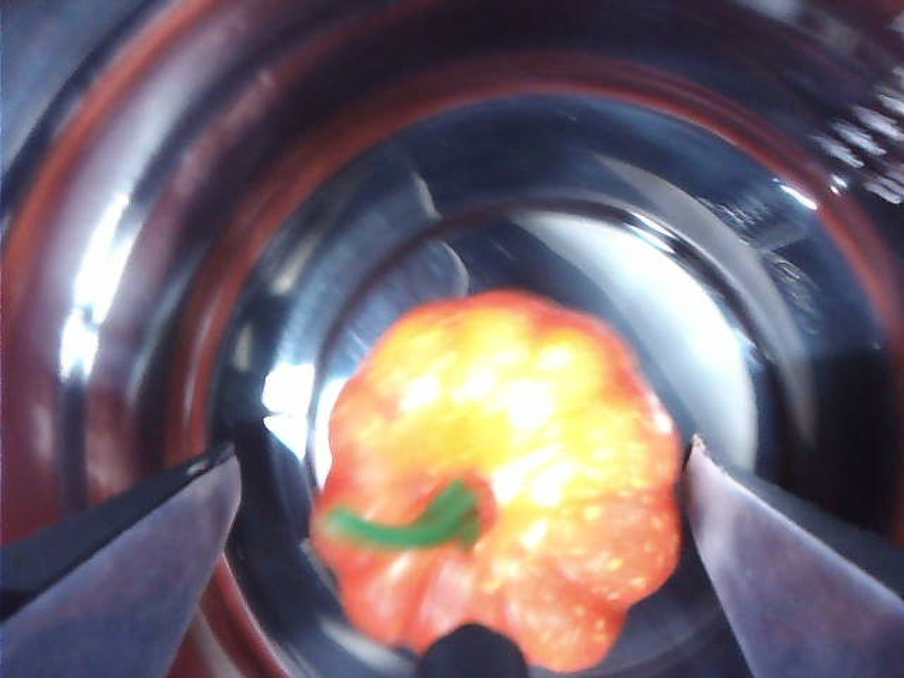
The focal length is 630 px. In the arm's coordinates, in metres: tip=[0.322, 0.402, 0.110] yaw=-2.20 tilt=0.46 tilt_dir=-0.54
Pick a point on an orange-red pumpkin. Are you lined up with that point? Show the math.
Orange-red pumpkin: pixel (502, 466)
Going straight down, the gripper lands at: (462, 460)
Error right in the image ≈ 0.008 m
Error up in the image ≈ 0.001 m
Image right, in the arm's axes = (cos(yaw), sin(yaw)) = (cos(-2.20), sin(-2.20)) = (-0.589, -0.808)
Image up, in the arm's axes = (-sin(yaw), cos(yaw)) = (0.808, -0.589)
Move = error right * image right + error up * image up = 0.008 * (-0.589, -0.808) + 0.001 * (0.808, -0.589) = (-0.004, -0.007) m
Target = tip + move = (0.322, 0.402) + (-0.004, -0.007) = (0.318, 0.395) m
Distance to move = sqrt((-0.004)^2 + (-0.007)^2) = 0.008 m
Lined up (within 0.02 m)? 0.008 < 0.02, so yes
